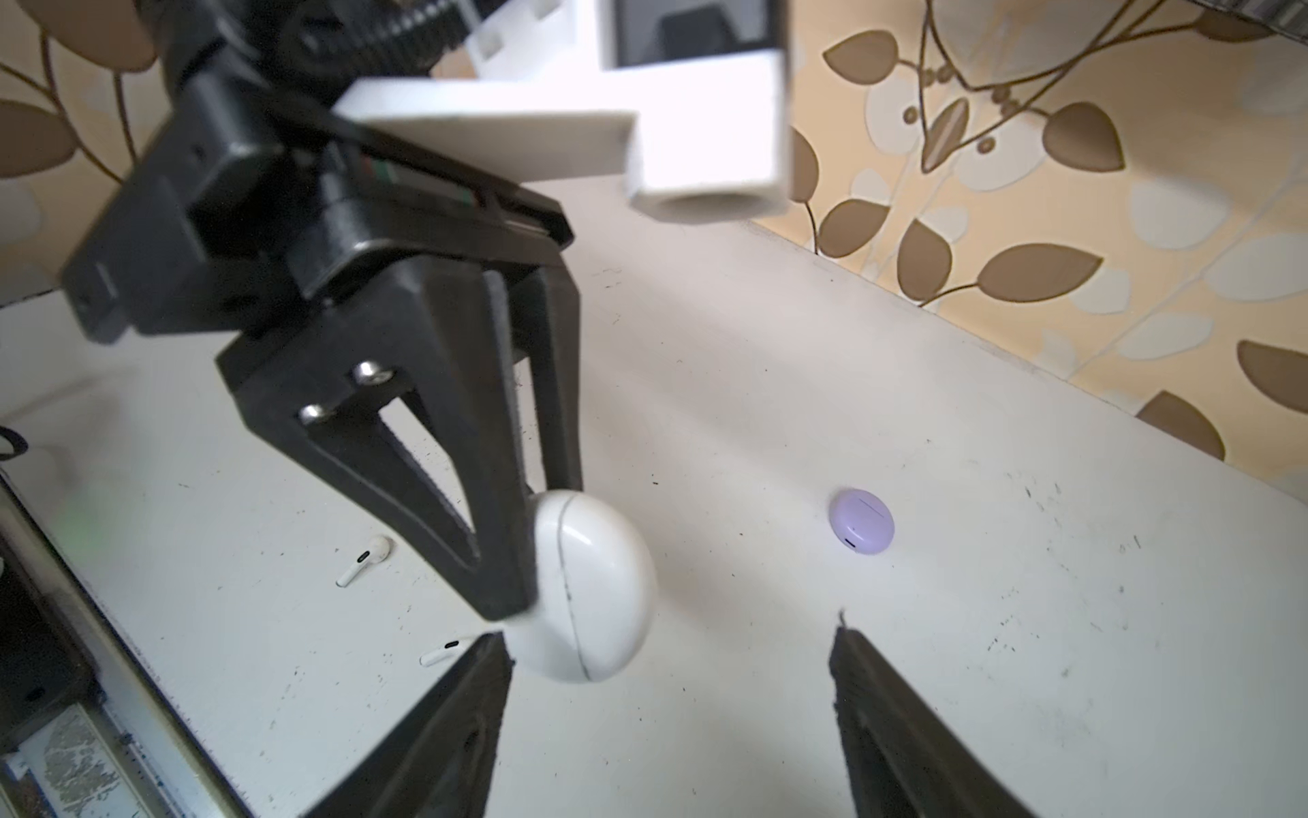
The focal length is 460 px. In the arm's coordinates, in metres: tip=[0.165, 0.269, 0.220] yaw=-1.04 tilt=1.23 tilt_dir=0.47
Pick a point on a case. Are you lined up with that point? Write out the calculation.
Case: at (594, 602)
Going straight down, the gripper lands at: (598, 783)
Gap right in the image ≈ -0.015 m
Gap up in the image ≈ 0.016 m
Image right, in the arm's axes = (cos(yaw), sin(yaw)) = (cos(-1.04), sin(-1.04)) = (0.506, -0.862)
Image up, in the arm's axes = (-sin(yaw), cos(yaw)) = (0.862, 0.506)
Move = gap right × image right + gap up × image up = -0.015 × (0.506, -0.862) + 0.016 × (0.862, 0.506) = (0.006, 0.021) m
New position = tip + move = (0.165, 0.269) + (0.006, 0.021) = (0.171, 0.290) m
Distance to move = √(0.006² + 0.021²) = 0.022 m
Lined up (within 0.02 m)? 0.022 ≥ 0.02, so no
